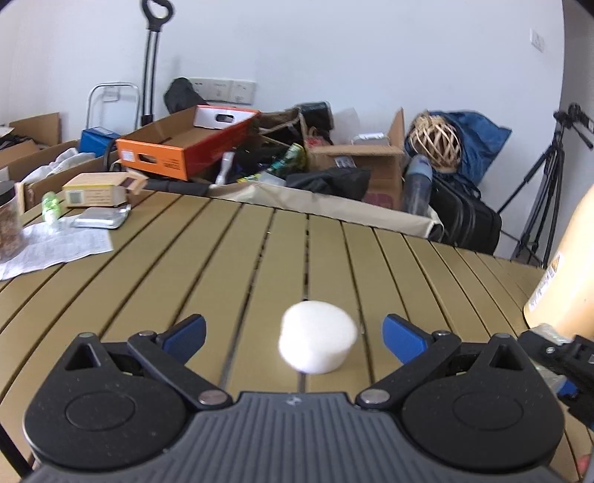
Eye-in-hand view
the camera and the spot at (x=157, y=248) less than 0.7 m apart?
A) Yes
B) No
A)
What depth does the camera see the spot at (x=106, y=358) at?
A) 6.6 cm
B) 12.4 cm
A)
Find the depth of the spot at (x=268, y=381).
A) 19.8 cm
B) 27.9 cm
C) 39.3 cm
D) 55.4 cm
A)
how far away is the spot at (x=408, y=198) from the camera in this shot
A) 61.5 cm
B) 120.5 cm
A)
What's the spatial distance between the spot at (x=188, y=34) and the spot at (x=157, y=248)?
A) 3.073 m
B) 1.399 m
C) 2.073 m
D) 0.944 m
D)
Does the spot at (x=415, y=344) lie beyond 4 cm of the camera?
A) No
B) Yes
B)
